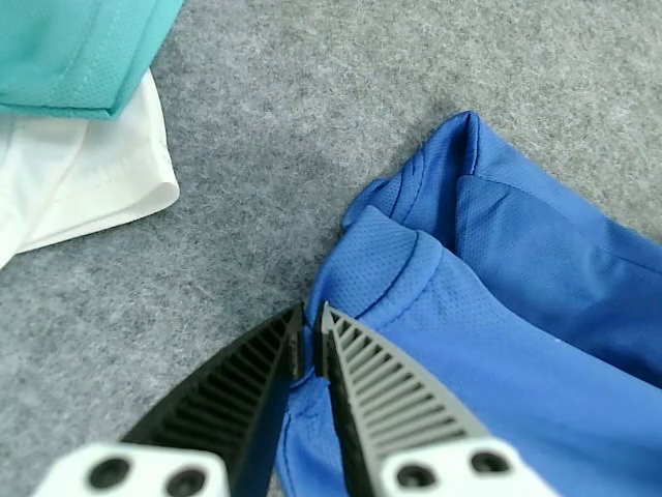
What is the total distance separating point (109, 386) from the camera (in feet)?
0.49

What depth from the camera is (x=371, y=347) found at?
10.7cm

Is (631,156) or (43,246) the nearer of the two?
(43,246)

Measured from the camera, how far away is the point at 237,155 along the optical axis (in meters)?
0.17

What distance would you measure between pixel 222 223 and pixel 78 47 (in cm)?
6.6

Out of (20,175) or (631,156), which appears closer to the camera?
(20,175)

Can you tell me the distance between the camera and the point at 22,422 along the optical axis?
0.14 meters

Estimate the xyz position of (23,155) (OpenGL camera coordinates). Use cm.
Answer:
(-8.8, 2.6, -13.9)

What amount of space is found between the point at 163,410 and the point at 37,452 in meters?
0.09

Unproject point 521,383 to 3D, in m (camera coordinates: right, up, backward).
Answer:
(0.066, -0.046, -0.157)

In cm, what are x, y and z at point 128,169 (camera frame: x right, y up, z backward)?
(-5.9, 2.3, -14.4)

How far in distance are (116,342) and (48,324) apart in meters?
0.02

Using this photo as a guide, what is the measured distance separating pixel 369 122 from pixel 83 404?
137mm

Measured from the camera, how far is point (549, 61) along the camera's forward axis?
0.20m

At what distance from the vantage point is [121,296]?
0.498 feet

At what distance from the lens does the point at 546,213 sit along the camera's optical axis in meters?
0.17

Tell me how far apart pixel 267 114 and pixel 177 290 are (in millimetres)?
69

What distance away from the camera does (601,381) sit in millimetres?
163

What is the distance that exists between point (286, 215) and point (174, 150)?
0.143 feet

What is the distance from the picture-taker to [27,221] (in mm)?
140
